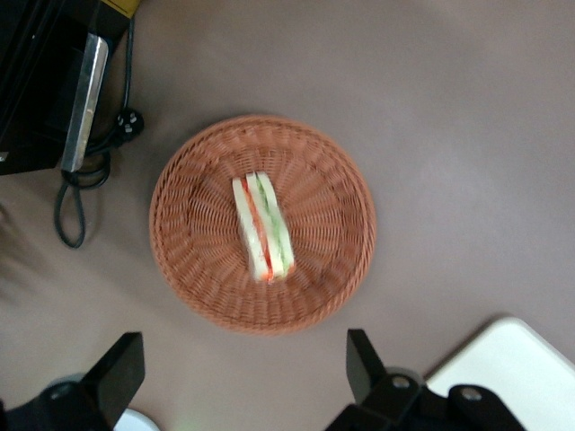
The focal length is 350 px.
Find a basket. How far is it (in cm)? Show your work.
Location: (327, 225)
Edges: (179, 150), (346, 300)
Span in pixels = sqrt((346 - 179)^2 + (300 - 150)^2) = 224 px
True span: about 29.1 cm
Depth = focal length * true span / span in pixels = 350 * 29.1 / 224 = 45.5 cm
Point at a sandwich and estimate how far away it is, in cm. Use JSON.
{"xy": [261, 227], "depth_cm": 41.7}
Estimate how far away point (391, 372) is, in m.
0.118
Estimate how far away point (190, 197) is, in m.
0.486
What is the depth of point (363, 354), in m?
0.123
